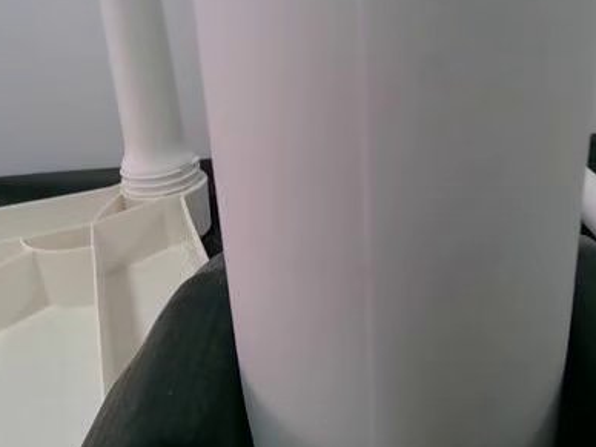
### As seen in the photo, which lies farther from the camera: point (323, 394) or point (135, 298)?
Of the two, point (323, 394) and point (135, 298), the farther is point (135, 298).

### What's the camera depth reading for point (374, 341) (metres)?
The camera sees point (374, 341) at a depth of 0.054 m.

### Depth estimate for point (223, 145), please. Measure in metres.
Along the camera's viewing axis, point (223, 145) is 0.057 m out.

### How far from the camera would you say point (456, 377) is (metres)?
From the viewpoint of this photo, point (456, 377) is 0.054 m away.

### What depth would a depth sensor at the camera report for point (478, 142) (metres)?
The distance between the lens and point (478, 142) is 0.051 m.

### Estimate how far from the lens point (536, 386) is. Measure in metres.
Point (536, 386) is at a depth of 0.058 m.

